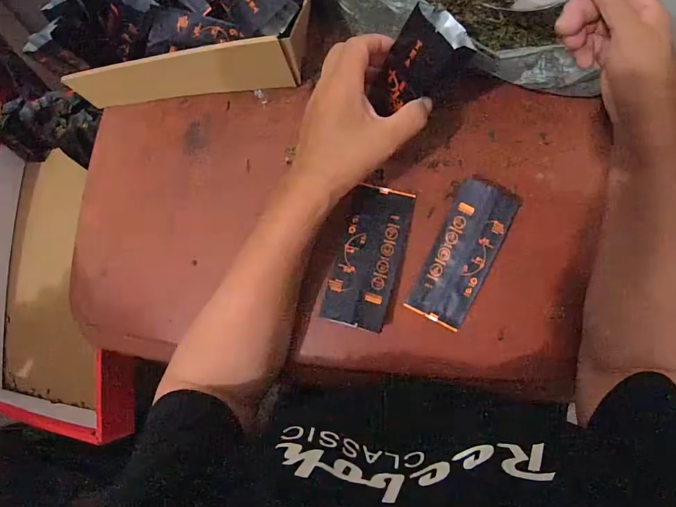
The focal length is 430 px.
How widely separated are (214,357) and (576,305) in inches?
12.85

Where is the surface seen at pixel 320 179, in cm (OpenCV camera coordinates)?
(-1.3, -5.5, 31.3)

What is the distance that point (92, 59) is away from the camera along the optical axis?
14.08 inches

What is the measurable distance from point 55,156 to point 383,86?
2.096 ft

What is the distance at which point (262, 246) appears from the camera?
0.330 meters

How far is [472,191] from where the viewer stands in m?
0.371

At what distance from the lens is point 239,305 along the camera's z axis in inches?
12.90

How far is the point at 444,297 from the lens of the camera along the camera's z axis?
0.374 m

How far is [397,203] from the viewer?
0.392m

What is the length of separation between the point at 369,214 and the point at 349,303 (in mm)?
85

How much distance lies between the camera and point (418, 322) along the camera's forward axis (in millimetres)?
374

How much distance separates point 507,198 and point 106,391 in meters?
0.529

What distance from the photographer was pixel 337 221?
0.393 m

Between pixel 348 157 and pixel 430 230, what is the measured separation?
12.0 centimetres

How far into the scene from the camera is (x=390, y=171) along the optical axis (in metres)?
0.398

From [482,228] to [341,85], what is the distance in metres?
0.175

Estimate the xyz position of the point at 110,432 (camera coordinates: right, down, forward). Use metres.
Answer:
(-0.296, 0.232, 0.460)

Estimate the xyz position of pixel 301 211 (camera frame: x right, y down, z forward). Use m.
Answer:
(-0.027, -0.032, 0.319)
